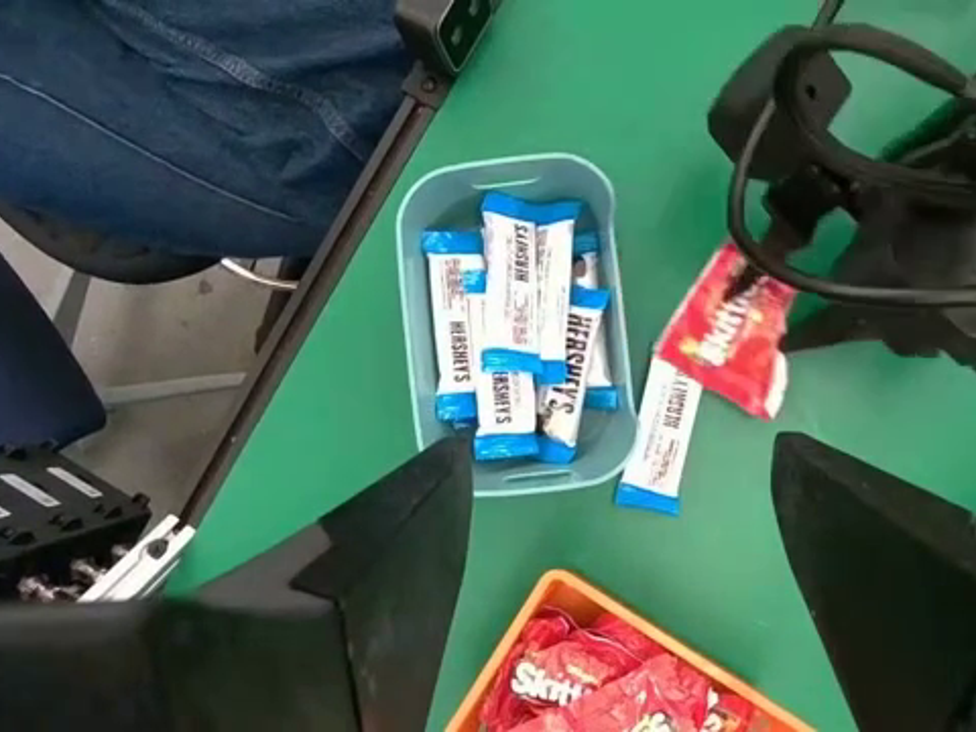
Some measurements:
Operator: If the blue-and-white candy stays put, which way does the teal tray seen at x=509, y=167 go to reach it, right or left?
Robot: right
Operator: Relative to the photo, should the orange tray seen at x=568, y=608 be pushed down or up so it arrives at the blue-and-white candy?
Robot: up
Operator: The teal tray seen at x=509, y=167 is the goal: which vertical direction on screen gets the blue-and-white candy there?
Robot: up
